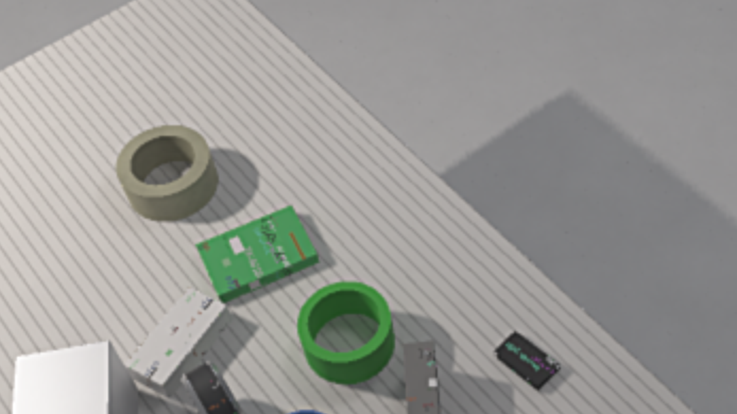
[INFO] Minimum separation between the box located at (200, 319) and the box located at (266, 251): 0.010 m
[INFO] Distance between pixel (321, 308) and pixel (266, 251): 0.111 m
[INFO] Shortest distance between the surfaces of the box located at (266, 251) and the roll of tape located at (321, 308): 0.064 m
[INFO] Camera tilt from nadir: 38 deg
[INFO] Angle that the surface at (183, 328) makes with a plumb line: 90 deg
